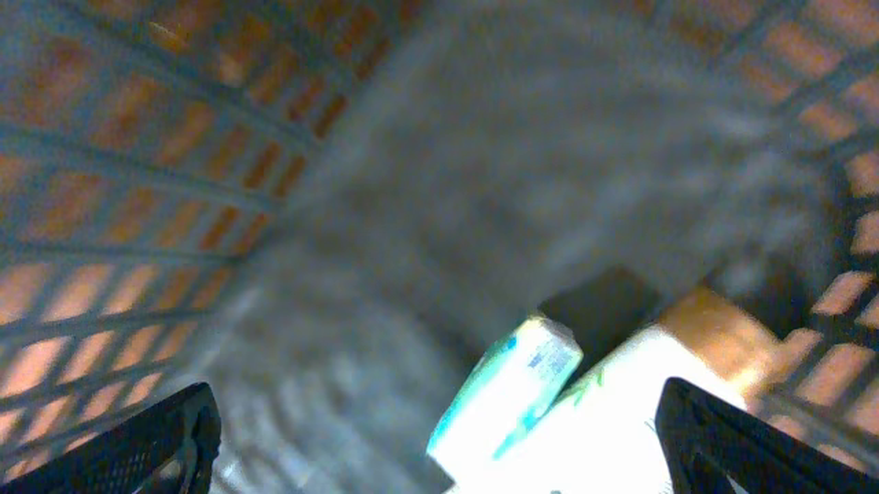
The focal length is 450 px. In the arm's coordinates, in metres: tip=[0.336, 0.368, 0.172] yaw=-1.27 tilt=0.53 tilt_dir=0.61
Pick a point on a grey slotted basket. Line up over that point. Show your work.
Grey slotted basket: at (175, 98)
Spot straight below the gripper: (485, 325)
Offset right in the image ≈ -0.099 m
Offset up in the image ≈ 0.087 m
Image right, in the arm's axes = (cos(yaw), sin(yaw)) = (cos(-1.27), sin(-1.27)) = (0.296, -0.955)
Image up, in the arm's axes = (-sin(yaw), cos(yaw)) = (0.955, 0.296)
Move = offset right × image right + offset up × image up = -0.099 × (0.296, -0.955) + 0.087 × (0.955, 0.296) = (0.054, 0.120) m
New position = tip + move = (0.336, 0.368) + (0.054, 0.120) = (0.390, 0.488) m
Distance to move = √(0.054² + 0.120²) = 0.132 m
Lined up already (within 0.02 m)? 0.132 ≥ 0.02, so no
